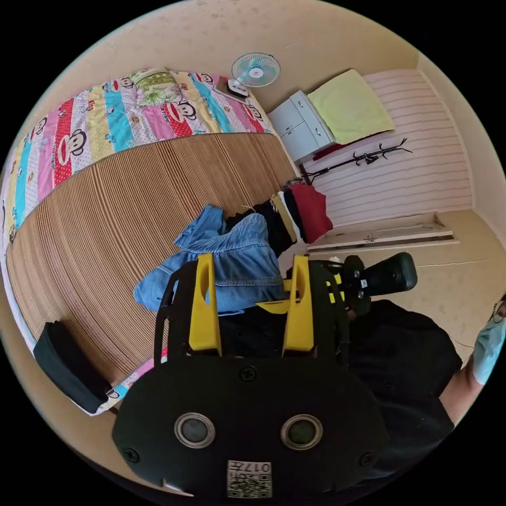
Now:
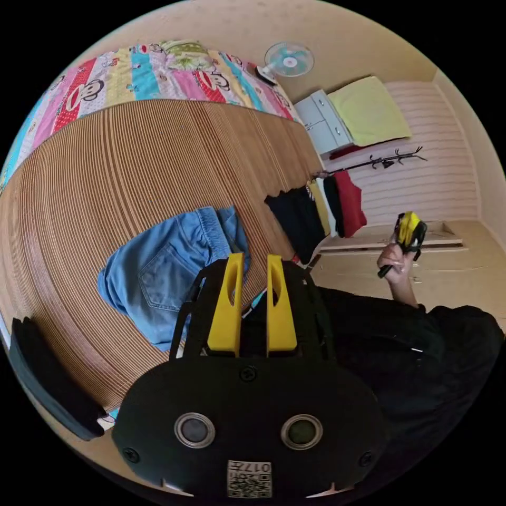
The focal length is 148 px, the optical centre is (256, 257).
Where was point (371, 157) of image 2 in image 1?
[355, 154]
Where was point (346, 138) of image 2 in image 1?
[326, 138]
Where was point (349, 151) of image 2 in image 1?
[331, 150]
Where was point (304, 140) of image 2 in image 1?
[275, 149]
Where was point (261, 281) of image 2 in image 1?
hidden
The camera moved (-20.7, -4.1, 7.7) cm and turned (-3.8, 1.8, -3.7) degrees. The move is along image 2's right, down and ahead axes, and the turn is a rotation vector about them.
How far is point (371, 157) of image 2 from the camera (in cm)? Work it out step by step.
Same point in image 1: (355, 154)
Lens distortion: too large to triangulate
Depth by eye ≈ 158.2 cm
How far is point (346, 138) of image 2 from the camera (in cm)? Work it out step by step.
Same point in image 1: (326, 138)
Lens distortion: too large to triangulate
Depth by eye ≈ 143.5 cm
